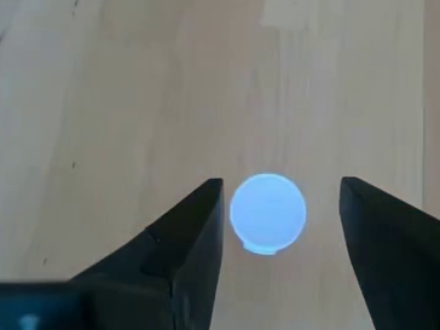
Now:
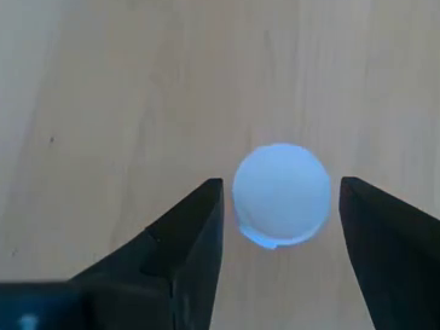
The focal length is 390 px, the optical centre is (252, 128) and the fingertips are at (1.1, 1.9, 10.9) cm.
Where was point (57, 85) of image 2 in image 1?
[76, 118]
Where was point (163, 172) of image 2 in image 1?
[167, 191]
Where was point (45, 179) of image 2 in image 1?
[68, 198]
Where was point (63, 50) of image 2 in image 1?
[81, 88]
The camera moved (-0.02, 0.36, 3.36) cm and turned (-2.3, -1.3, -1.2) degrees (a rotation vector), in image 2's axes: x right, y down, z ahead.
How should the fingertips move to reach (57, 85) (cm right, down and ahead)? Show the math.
Match in image 1: (76, 118)
Lens distortion: small
Corrected for the turn = (76, 118) rotated by (2.3, 1.3, 1.2) degrees = (87, 99)
Disparity in x = 87 - 57 = 30 px
Pixels from centre = 87 - 252 = -165 px
Depth = (focal length * move right - pixels from centre * move ahead) / disparity = (390 * (-0.02) - (-165) * 3.36) / 30 = (-7.8 - (-554.4)) / 30 = 546.6 / 30 = 18.2 cm
Right of the camera = (x - centre x) * depth / focal length = (57 - 252) * 18.2 / 390 = -9.1 cm
Down from the camera = (y - centre y) * depth / focal length = (85 - 128) * 18.2 / 390 = -2.0 cm
Offset = (right, down, depth) - fingertips = (-9.1, -2.0, 18.2) - (1.1, 1.9, 10.9) = (-10.2, -3.9, 7.3) cm
Would the fingertips close on that exact spot? no
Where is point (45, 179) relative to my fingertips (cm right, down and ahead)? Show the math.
Match in image 1: (68, 198)
Lens distortion: small
Corrected for the turn = (68, 198) rotated by (2.3, 1.3, 1.2) degrees = (79, 178)
Disparity in x = 79 - 45 = 34 px
Pixels from centre = 79 - 252 = -173 px
Depth = (focal length * move right - pixels from centre * move ahead) / disparity = (390 * (-0.02) - (-173) * 3.36) / 34 = (-7.8 - (-581.28)) / 34 = 573.48 / 34 = 16.9 cm
Right of the camera = (x - centre x) * depth / focal length = (45 - 252) * 16.9 / 390 = -9.0 cm
Down from the camera = (y - centre y) * depth / focal length = (179 - 128) * 16.9 / 390 = 2.2 cm
Offset = (right, down, depth) - fingertips = (-9.0, 2.2, 16.9) - (1.1, 1.9, 10.9) = (-10.1, 0.3, 6.0) cm
Would the fingertips close on that exact spot? no
